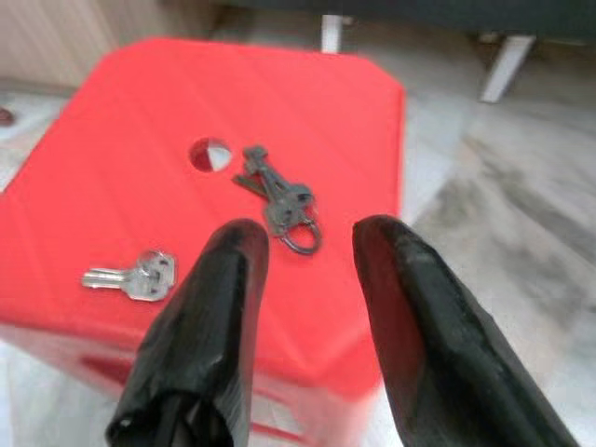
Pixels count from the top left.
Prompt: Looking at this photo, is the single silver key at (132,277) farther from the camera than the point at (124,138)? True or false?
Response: False.

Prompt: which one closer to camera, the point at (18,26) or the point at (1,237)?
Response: The point at (1,237).

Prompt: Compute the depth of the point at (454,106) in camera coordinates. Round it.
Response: 0.92 m.

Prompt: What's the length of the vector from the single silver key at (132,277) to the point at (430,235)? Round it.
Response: 0.65 m.

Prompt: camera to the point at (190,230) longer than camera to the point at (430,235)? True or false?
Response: False.

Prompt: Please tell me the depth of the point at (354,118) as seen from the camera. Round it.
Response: 0.27 m.

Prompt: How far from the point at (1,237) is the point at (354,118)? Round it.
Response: 0.24 m.

